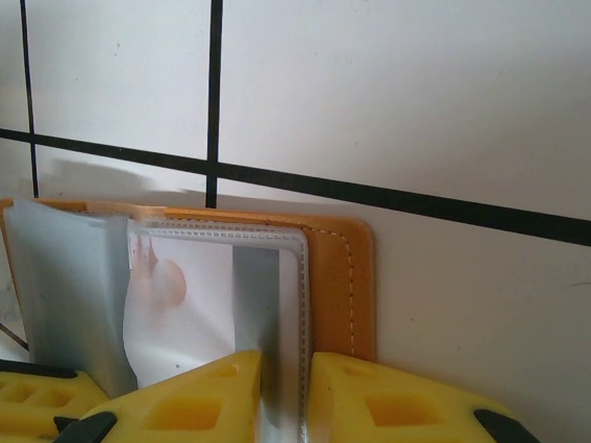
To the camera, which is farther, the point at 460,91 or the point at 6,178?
the point at 6,178

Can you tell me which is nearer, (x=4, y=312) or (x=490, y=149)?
(x=490, y=149)

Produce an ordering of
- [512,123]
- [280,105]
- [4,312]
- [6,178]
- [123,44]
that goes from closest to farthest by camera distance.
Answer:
[512,123] < [280,105] < [123,44] < [6,178] < [4,312]

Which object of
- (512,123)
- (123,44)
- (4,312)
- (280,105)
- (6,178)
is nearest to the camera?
(512,123)

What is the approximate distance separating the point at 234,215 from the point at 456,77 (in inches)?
2.02

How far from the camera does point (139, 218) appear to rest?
0.105m

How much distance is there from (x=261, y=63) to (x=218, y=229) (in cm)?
3.6

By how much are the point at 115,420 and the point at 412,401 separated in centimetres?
4.8

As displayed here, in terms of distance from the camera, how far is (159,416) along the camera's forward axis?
0.222 ft

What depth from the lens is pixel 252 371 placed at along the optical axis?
0.258ft

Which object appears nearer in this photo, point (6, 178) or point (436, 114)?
point (436, 114)

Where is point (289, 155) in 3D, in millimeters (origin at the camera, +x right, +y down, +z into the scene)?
(-1, -13, 84)

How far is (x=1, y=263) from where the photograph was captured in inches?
6.89

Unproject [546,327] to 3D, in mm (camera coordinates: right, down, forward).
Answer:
(38, 16, 63)

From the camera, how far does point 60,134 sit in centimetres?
13.0

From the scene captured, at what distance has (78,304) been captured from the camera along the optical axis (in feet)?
0.407

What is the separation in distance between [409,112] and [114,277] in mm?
88

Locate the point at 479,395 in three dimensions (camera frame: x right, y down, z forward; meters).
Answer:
(0.032, 0.030, 0.071)

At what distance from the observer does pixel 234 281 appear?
8.9 centimetres

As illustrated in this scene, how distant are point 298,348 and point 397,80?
0.054 m

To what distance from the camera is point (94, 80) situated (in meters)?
0.116

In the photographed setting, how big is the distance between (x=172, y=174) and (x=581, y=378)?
92 millimetres

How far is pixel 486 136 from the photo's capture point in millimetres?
63
